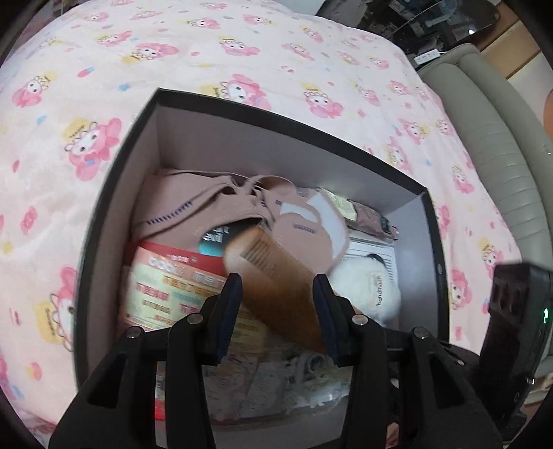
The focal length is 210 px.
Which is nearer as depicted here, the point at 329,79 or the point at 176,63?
the point at 176,63

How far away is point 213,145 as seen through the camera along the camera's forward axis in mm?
164

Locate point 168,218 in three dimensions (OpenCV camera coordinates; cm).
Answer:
(-7.9, -0.6, 14.4)

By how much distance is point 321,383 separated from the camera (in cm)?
14.5

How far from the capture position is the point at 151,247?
13.3cm

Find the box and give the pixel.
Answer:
(104,221)

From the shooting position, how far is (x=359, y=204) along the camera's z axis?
0.236 meters

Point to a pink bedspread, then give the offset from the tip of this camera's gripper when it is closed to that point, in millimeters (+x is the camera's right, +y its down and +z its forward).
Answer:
(242, 45), offset (-65, -398, 178)

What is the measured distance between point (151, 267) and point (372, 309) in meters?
0.173

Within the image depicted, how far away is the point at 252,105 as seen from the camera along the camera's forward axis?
261mm

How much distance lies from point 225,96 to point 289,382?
327mm

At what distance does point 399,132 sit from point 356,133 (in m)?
0.180

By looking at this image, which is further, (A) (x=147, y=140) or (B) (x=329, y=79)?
(B) (x=329, y=79)

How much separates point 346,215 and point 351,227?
0.052 ft

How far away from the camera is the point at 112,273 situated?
0.103 m

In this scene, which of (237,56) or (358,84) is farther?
(358,84)

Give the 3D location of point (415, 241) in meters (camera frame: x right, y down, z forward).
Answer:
(0.173, 0.019, 0.220)

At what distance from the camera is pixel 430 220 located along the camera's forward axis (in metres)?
0.203

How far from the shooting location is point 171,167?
0.185m
